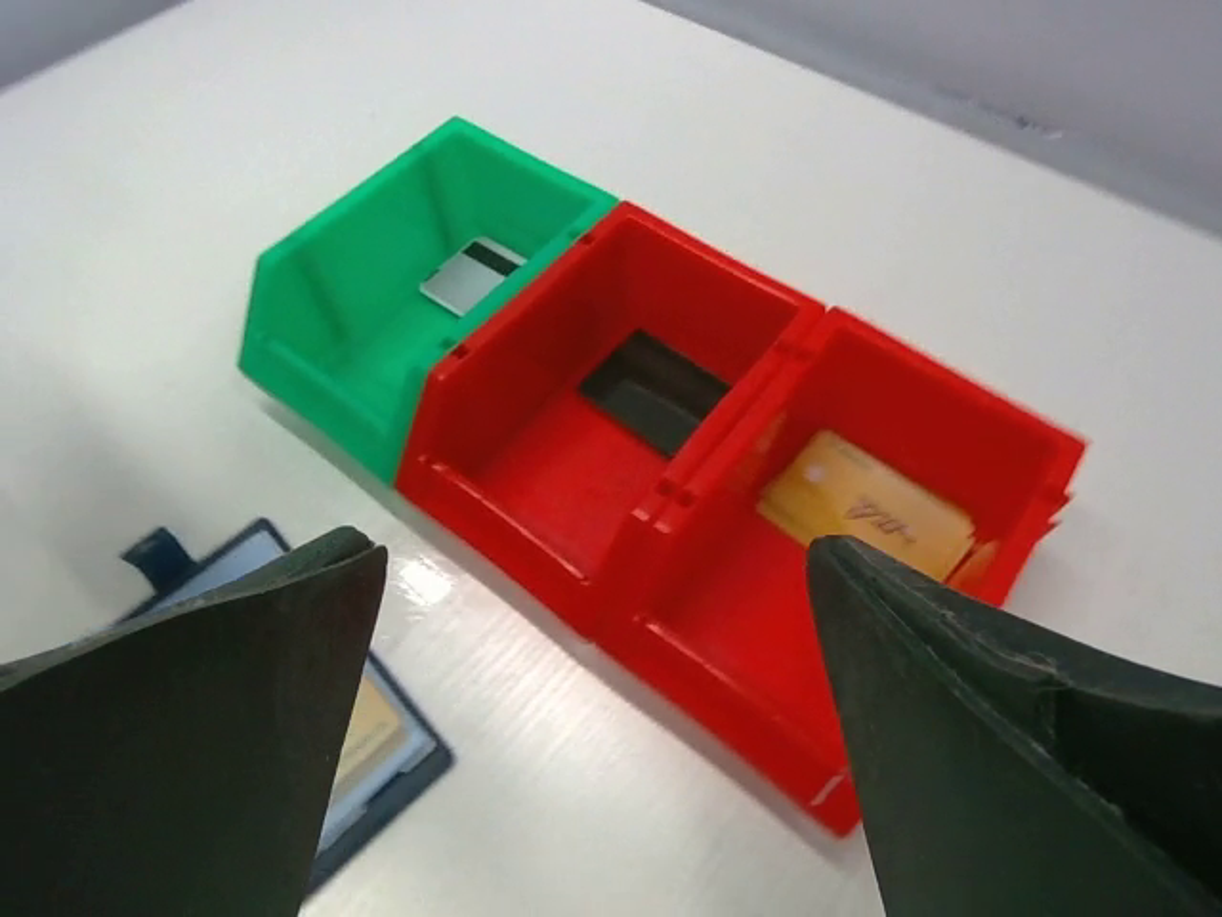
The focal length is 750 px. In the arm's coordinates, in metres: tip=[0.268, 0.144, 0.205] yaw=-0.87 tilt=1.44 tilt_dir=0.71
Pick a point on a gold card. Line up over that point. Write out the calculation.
Gold card: at (833, 491)
Going straight down, the gripper lands at: (607, 749)
Error right in the picture ≈ 0.111 m
Error up in the picture ≈ 0.119 m
Picture right, in the arm's axes = (cos(yaw), sin(yaw)) = (cos(-0.87), sin(-0.87)) = (0.645, -0.764)
Picture up, in the arm's axes = (-sin(yaw), cos(yaw)) = (0.764, 0.645)
Move = error right * picture right + error up * picture up = 0.111 * (0.645, -0.764) + 0.119 * (0.764, 0.645) = (0.163, -0.008) m
Target = tip + move = (0.268, 0.144) + (0.163, -0.008) = (0.431, 0.136) m
Distance to move = sqrt(0.163^2 + (-0.008)^2) = 0.163 m
Lined up before the move (within 0.02 m)? 0.163 >= 0.02, so no
